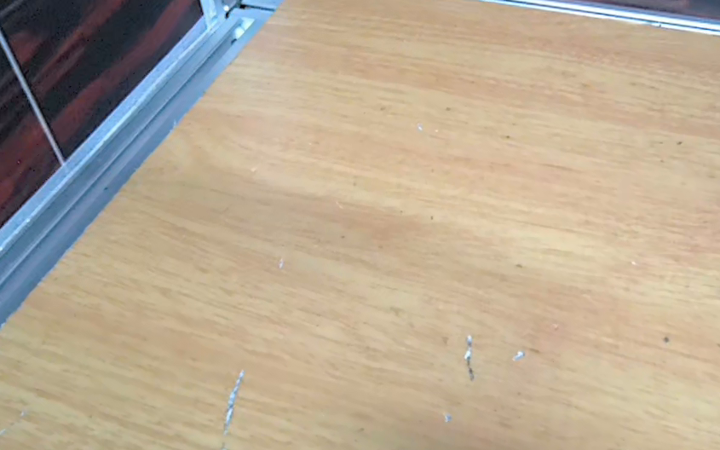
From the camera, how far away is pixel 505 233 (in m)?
0.239

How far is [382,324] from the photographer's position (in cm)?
21.0

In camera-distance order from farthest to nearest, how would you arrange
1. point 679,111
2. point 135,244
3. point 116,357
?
point 679,111, point 135,244, point 116,357

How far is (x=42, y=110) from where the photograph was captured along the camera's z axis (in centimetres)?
32.9

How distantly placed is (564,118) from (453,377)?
15.8cm

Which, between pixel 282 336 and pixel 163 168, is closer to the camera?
pixel 282 336

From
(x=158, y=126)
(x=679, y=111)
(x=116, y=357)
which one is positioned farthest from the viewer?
(x=158, y=126)

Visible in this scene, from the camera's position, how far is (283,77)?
327 millimetres

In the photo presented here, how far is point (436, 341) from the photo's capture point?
20.4 centimetres

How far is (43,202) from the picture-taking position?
31.5 centimetres

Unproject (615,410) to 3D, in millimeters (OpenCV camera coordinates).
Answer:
(85, 58, 180)

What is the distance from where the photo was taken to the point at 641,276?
0.220 m

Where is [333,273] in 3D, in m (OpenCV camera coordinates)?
(-0.010, 0.019, 0.230)

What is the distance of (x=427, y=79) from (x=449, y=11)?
0.240 ft

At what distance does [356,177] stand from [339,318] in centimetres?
7.7

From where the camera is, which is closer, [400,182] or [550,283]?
[550,283]

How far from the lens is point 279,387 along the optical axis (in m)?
0.195

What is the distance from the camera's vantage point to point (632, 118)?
29.0 centimetres

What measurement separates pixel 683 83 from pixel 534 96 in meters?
0.080

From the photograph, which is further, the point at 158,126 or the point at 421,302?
the point at 158,126

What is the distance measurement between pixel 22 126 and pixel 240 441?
224 mm

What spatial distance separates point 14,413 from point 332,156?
165 millimetres

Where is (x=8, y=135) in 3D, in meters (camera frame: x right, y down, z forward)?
(-0.181, -0.041, 0.310)
